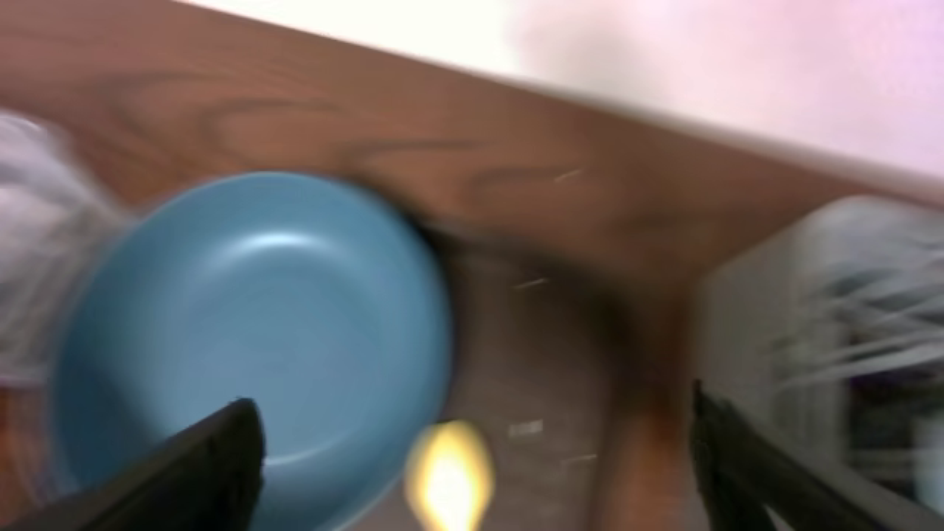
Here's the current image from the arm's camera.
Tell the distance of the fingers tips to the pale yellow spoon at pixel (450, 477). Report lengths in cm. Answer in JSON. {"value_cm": 18.9}
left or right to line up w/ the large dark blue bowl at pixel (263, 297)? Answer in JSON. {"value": "left"}
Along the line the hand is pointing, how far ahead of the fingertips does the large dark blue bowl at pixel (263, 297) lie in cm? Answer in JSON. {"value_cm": 19.1}
